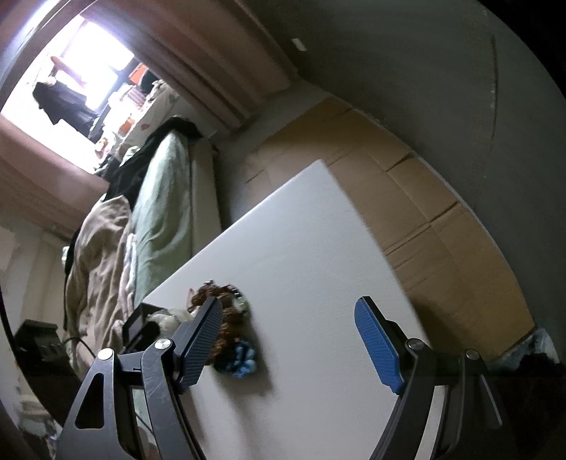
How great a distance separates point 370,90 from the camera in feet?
1.993

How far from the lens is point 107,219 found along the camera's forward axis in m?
0.550

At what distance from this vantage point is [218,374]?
21.4 centimetres

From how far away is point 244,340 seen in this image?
0.695 feet

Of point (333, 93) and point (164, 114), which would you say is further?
point (164, 114)

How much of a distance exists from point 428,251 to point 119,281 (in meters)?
0.864

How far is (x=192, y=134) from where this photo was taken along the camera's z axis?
3.610ft

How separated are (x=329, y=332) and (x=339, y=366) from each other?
3.1cm

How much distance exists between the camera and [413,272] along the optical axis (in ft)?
1.718

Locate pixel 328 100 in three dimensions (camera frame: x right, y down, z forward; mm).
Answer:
(238, -805, 1021)

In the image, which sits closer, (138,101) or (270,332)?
(270,332)

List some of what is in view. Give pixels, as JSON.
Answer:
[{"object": "blue bead bracelet", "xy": [242, 359]}]

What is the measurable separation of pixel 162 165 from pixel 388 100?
896 mm

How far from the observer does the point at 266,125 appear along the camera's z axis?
124.7cm

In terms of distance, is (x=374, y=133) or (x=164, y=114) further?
(x=164, y=114)

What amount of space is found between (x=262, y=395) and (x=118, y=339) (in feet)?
1.406

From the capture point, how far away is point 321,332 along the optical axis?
17.3 centimetres

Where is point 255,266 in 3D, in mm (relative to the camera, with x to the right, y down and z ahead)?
(-35, 26, 242)
